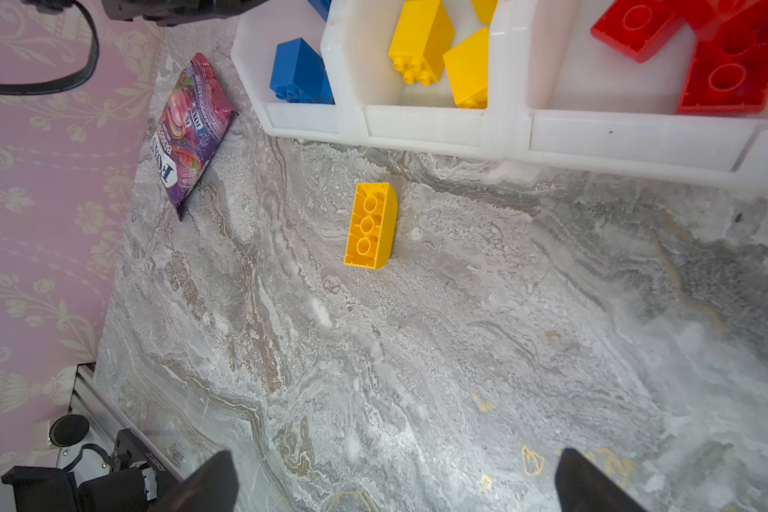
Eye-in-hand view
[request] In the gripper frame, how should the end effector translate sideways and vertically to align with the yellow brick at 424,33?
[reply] right by 22 mm, up by 134 mm
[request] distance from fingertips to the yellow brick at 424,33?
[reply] approximately 262 mm
